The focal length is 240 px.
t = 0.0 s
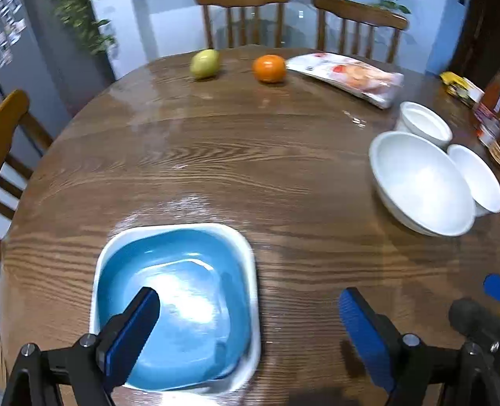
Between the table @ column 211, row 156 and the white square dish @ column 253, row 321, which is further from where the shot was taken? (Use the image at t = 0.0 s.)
the table
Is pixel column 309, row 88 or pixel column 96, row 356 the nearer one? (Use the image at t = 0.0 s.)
pixel column 96, row 356
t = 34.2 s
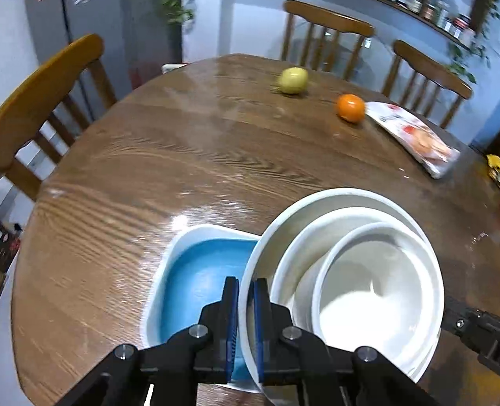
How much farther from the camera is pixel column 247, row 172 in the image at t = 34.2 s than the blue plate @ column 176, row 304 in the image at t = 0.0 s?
0.137 meters
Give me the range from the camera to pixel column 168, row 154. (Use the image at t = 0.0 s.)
0.312 meters
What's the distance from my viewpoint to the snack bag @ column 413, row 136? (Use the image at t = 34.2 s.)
0.383 meters
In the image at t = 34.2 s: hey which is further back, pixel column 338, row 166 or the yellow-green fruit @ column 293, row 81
the yellow-green fruit @ column 293, row 81
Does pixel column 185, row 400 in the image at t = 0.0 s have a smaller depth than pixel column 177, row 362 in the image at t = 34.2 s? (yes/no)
no
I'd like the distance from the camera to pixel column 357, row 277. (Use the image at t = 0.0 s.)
0.209 meters
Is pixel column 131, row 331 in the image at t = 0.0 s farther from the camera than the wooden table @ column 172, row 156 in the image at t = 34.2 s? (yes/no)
no
